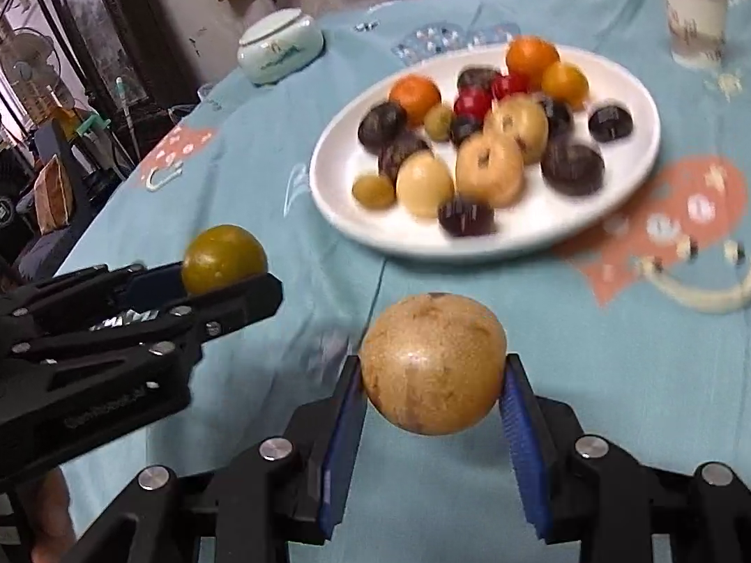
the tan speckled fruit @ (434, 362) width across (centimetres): 3.8
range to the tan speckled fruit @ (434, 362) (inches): 4.0
